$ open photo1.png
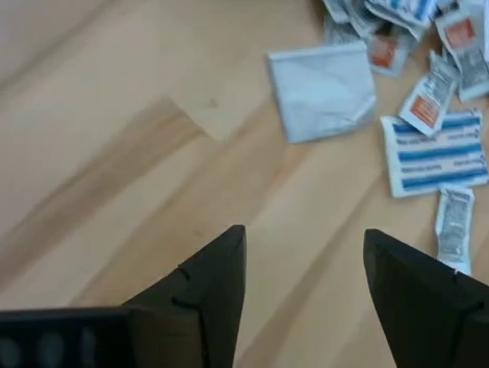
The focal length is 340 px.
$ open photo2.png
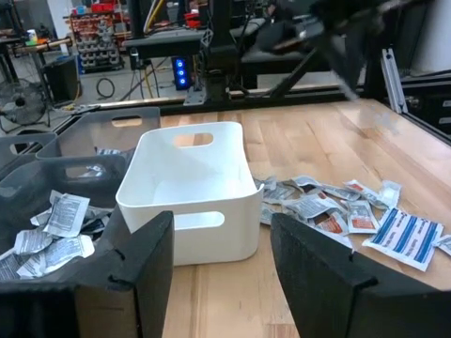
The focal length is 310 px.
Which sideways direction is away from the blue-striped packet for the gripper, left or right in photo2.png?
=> Left.
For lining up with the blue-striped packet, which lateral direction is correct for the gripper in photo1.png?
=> Right.
